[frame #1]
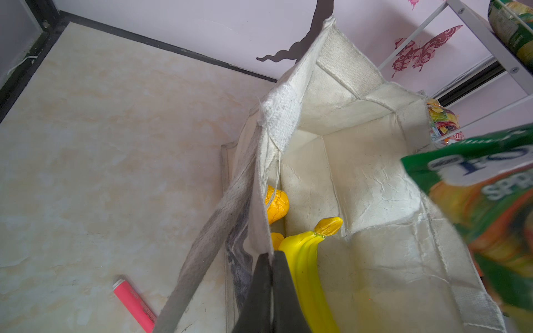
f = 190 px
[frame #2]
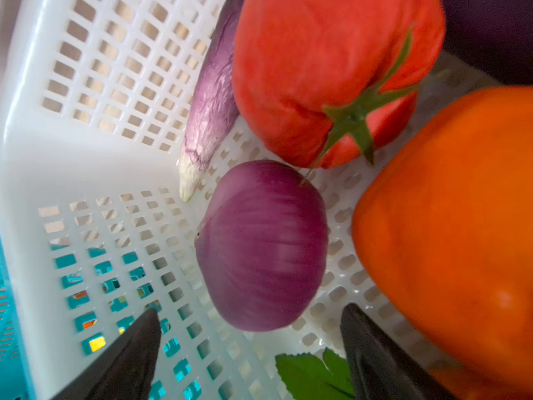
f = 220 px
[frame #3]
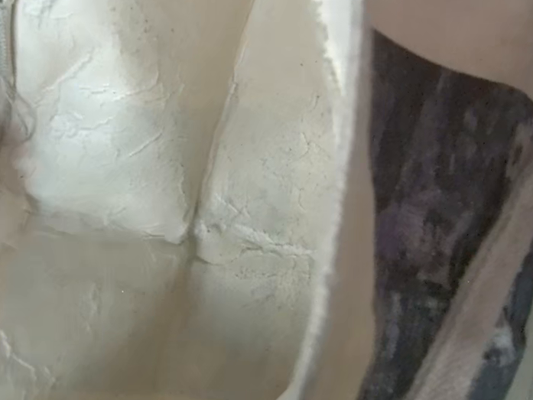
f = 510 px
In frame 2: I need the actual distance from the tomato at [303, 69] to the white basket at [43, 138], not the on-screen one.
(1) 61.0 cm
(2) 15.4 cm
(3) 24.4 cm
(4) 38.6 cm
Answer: (2) 15.4 cm
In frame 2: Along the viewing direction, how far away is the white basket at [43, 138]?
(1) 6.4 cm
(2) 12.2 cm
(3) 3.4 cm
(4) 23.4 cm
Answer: (2) 12.2 cm
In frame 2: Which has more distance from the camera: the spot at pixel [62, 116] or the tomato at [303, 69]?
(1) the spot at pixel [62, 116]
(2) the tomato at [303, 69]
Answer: (1) the spot at pixel [62, 116]
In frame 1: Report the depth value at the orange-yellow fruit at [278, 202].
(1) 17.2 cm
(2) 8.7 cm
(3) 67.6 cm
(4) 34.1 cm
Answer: (4) 34.1 cm
